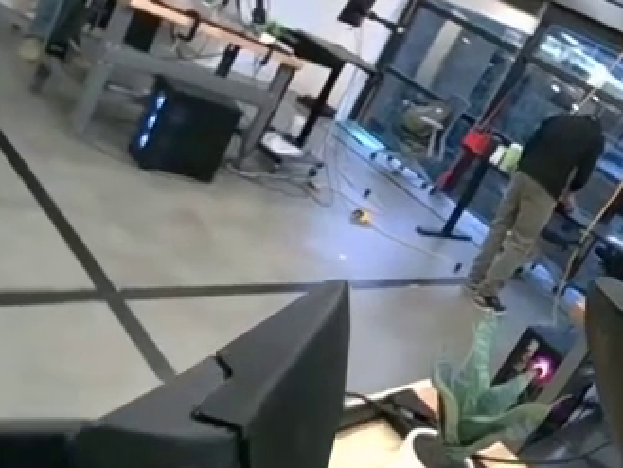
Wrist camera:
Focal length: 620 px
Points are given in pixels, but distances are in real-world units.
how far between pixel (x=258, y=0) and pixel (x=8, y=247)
224.4 cm
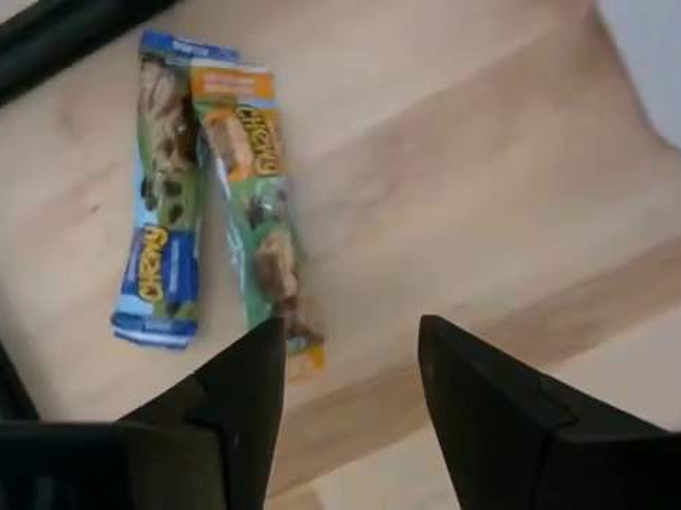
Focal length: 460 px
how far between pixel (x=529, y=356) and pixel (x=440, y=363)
13.7 cm
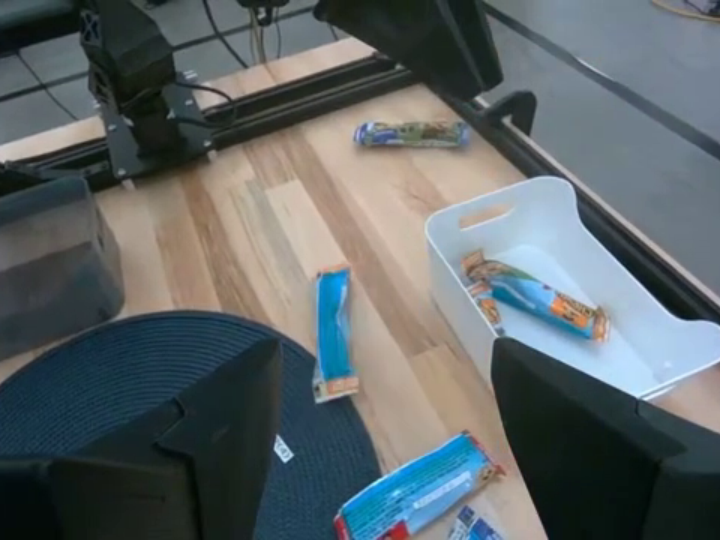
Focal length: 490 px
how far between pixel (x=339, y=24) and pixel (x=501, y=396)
18.5 cm
